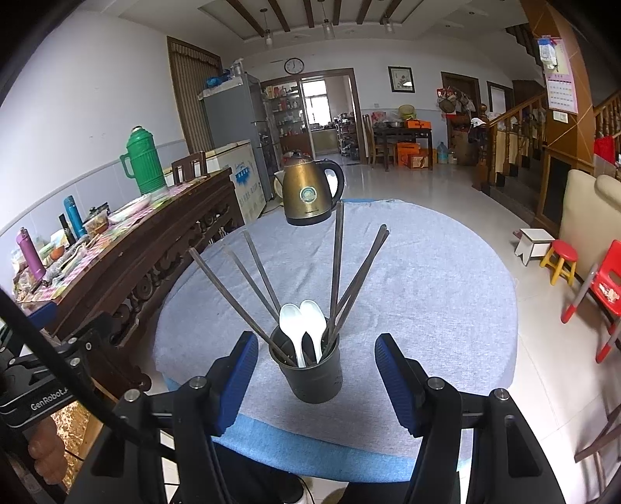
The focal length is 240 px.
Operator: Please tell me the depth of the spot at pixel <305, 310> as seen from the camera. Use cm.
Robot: 25.3 cm
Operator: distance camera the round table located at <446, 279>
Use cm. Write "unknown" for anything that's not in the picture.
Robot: 43.0 cm
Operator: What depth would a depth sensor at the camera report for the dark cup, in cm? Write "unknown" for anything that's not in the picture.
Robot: 22.9 cm
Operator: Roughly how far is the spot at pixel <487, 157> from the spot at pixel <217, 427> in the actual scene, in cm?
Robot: 343.6 cm
